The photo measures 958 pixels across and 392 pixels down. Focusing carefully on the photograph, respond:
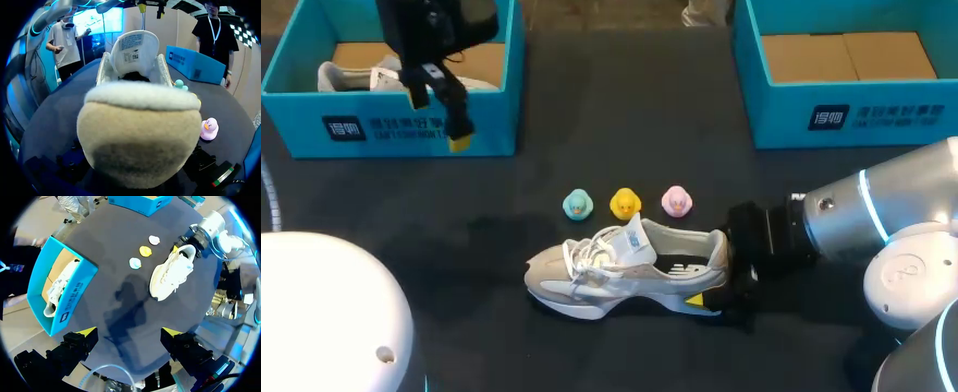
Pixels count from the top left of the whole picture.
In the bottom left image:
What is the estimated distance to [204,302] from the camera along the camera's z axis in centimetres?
37.9

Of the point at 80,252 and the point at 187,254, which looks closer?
the point at 187,254

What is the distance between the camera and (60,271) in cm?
33.8

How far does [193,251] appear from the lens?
25.1cm

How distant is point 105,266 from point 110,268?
2.8 cm

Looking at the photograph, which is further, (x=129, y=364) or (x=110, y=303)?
(x=129, y=364)

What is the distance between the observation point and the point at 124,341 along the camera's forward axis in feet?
1.254

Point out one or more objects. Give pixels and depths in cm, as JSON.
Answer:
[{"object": "shoe", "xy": [171, 275], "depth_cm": 26.8}]

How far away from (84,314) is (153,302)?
325 mm

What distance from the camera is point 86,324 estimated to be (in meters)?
0.370

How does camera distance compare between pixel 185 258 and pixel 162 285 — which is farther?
pixel 162 285

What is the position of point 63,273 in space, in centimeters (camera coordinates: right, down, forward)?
(-26.9, -9.2, 26.7)

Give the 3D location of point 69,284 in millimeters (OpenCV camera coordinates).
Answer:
(-189, -34, 218)

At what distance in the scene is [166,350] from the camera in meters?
0.397

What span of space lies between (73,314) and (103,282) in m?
0.232

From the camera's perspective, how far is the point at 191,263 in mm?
216

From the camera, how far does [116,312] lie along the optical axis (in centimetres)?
36.8

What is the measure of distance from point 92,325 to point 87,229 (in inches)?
20.09
